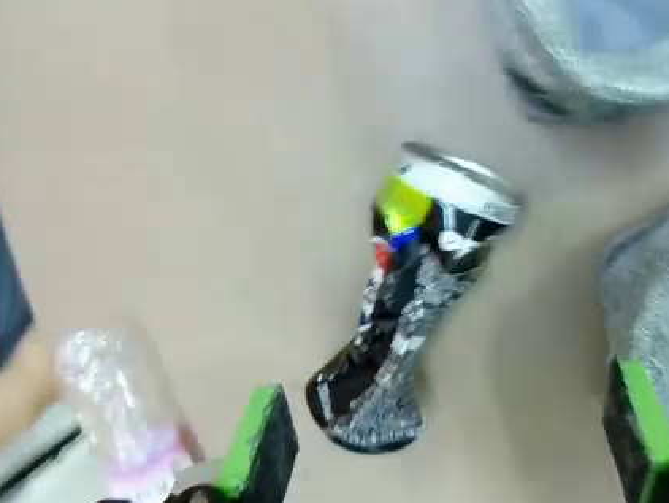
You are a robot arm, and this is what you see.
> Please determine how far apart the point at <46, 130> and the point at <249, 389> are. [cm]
20.1 cm
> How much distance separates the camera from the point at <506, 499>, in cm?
27.6 cm
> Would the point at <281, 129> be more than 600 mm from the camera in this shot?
No
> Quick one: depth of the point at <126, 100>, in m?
0.297 m
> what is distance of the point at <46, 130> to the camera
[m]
0.323 m
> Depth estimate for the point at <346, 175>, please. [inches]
10.4 in
